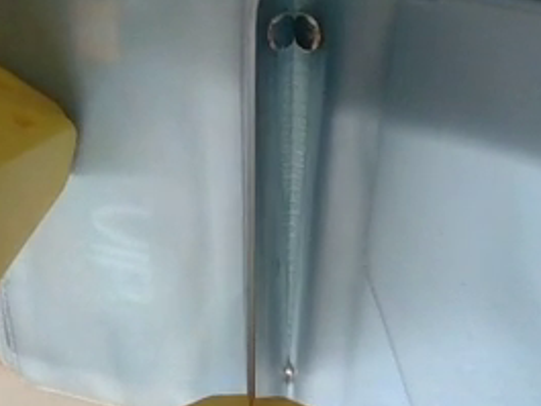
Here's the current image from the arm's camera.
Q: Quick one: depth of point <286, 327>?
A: 0.156m
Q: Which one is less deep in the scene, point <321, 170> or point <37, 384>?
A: Point <321, 170>
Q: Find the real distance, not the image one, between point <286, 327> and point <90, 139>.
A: 0.052m
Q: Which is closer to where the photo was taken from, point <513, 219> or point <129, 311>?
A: Point <513, 219>
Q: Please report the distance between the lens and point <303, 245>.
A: 0.145m
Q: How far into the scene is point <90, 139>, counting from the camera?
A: 0.147m
